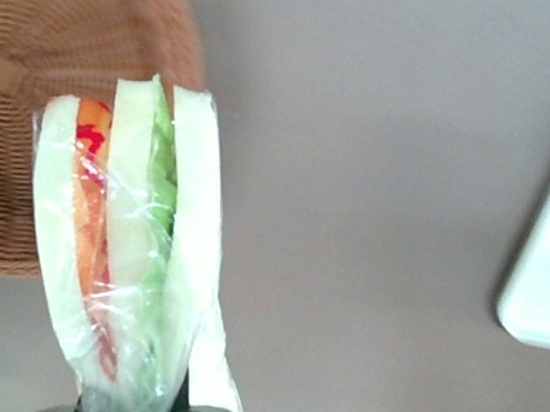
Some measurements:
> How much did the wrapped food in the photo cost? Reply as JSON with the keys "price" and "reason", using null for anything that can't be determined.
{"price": null, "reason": "The photo shows no price, so the cost can't be told."}
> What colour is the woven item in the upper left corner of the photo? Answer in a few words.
Orange-brown
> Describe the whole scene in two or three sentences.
A sandwich in clear plastic wrap, with layers of white bread and red, orange and green fillings, is in the foreground on the left. Behind it, part of a woven basket is visible on a plain grey surface. The rounded corner of a white object shows at the right edge.
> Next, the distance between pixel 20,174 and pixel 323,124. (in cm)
approximately 23.7cm
